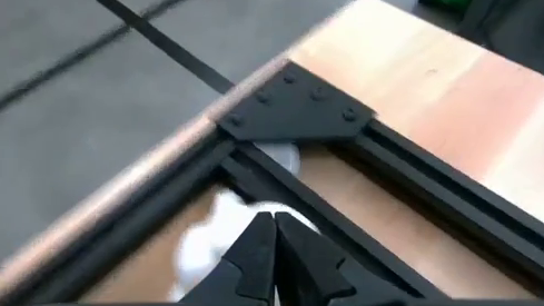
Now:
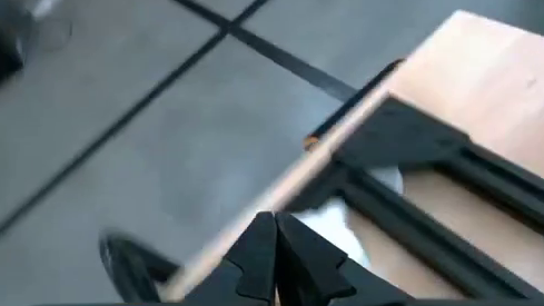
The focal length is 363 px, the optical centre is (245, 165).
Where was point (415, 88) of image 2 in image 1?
[318, 63]
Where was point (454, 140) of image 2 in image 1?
[359, 116]
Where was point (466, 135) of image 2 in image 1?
[372, 112]
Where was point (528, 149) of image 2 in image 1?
[431, 135]
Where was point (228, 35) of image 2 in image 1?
[133, 30]
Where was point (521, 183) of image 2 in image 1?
[426, 168]
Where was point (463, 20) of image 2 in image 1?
[369, 4]
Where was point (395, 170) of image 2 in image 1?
[289, 148]
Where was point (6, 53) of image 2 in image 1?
out of view
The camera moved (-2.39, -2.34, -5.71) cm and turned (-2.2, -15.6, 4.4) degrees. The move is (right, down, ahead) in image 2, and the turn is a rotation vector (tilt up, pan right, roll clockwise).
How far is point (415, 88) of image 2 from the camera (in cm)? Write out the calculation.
Match in image 1: (318, 63)
Lens distortion: small
With the camera's turn undone = (318, 63) rotated by (2.2, 15.6, -4.4) degrees = (421, 27)
Shift in y = 27 - 88 = -61 px
Pixels from centre = 27 - 165 = -138 px
Depth = (focal length * move down - pixels from centre * move ahead) / shift = (363 * (-2.34) - (-138) * (-5.71)) / (-61) = (-849.42 - 787.98) / (-61) = -1637.4 / (-61) = 26.8 cm
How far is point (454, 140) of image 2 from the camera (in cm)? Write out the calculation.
Match in image 1: (359, 116)
Lens distortion: small
With the camera's turn undone = (359, 116) rotated by (2.2, 15.6, -4.4) degrees = (477, 80)
Shift in y = 80 - 140 = -60 px
Pixels from centre = 80 - 165 = -85 px
Depth = (focal length * move down - pixels from centre * move ahead) / shift = (363 * (-2.34) - (-85) * (-5.71)) / (-60) = (-849.42 - 485.35) / (-60) = -1334.77 / (-60) = 22.2 cm
